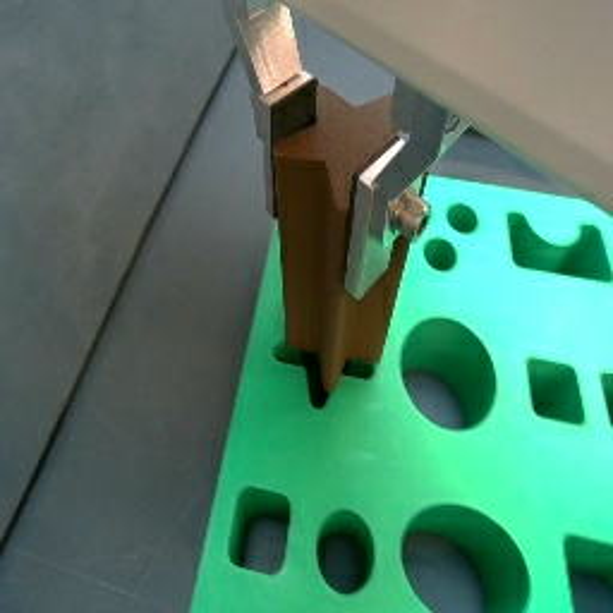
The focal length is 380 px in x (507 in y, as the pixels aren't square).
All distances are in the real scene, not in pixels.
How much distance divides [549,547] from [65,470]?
269 millimetres

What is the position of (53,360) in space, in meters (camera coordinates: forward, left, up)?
(0.247, 0.163, -0.026)

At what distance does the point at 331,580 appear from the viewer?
20.4 centimetres

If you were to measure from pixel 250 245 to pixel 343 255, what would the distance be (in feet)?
0.62

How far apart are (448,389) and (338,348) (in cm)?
11.8

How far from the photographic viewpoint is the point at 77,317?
26.3 cm

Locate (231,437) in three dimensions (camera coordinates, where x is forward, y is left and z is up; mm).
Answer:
(192, 35, -49)

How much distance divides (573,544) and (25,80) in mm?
394

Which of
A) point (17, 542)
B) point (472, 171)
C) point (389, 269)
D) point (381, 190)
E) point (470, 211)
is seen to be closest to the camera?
point (381, 190)

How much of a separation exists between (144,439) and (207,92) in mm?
283

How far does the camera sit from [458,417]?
24.2 cm

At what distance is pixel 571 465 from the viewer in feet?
0.60

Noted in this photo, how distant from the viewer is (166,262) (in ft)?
1.00

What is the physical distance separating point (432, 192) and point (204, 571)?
0.23 m

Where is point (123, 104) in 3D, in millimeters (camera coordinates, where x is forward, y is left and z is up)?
(317, 150, 131)

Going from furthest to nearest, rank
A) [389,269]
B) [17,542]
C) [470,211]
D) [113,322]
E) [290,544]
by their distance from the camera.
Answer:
[113,322]
[470,211]
[17,542]
[290,544]
[389,269]

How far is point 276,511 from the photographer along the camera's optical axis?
0.654 feet

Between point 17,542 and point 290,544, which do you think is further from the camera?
point 17,542

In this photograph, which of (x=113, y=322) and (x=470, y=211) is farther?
(x=113, y=322)

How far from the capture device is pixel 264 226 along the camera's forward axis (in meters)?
0.32

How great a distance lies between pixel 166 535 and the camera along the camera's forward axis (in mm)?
218

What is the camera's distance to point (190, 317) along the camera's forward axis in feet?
0.93

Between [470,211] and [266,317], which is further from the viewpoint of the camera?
[470,211]
